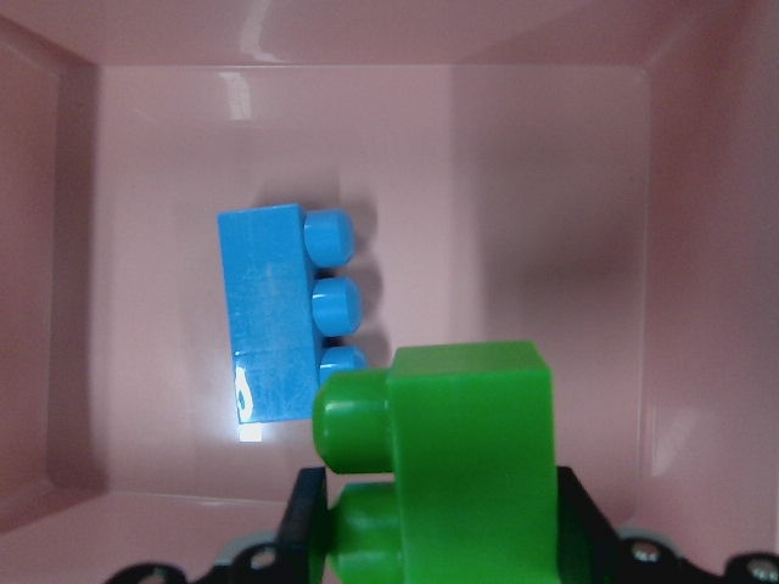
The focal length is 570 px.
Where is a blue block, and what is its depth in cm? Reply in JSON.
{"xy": [285, 309], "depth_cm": 25.1}
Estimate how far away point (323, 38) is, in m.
0.26
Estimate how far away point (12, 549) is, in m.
0.23
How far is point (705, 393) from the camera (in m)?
0.22
